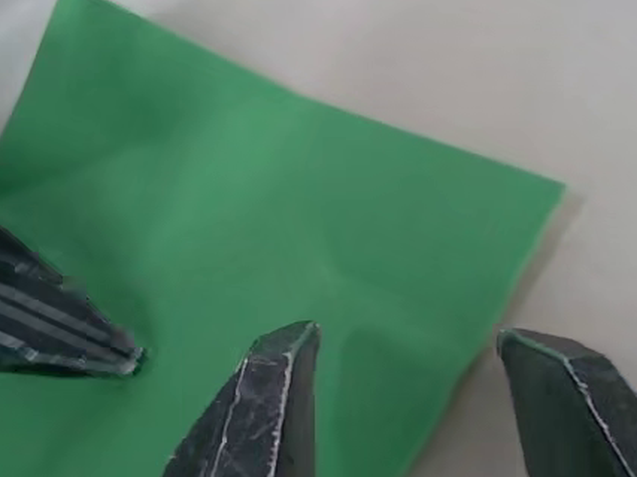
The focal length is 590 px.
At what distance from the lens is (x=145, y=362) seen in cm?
13.9

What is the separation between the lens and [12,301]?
0.132m

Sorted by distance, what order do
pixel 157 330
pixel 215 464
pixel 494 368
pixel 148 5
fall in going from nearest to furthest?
pixel 215 464 → pixel 494 368 → pixel 157 330 → pixel 148 5

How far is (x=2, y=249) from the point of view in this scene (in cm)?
13.7

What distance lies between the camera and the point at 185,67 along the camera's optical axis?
173 millimetres

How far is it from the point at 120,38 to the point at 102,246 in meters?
0.071

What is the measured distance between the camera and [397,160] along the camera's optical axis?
134 millimetres

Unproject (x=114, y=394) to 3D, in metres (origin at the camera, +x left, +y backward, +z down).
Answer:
(0.048, -0.142, 0.037)

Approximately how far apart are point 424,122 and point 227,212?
5.2cm

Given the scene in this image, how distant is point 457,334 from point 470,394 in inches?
0.48

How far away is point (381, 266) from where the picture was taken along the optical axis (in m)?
0.119

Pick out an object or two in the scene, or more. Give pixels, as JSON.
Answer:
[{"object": "paper", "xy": [240, 216]}]

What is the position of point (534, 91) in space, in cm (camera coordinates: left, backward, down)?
(-4.9, -13.1, -3.3)

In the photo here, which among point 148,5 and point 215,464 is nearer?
point 215,464

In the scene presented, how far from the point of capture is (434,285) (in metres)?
0.116

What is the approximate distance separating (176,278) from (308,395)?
0.070 m

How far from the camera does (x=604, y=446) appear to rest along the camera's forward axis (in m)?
0.062

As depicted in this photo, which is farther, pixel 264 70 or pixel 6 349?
pixel 264 70
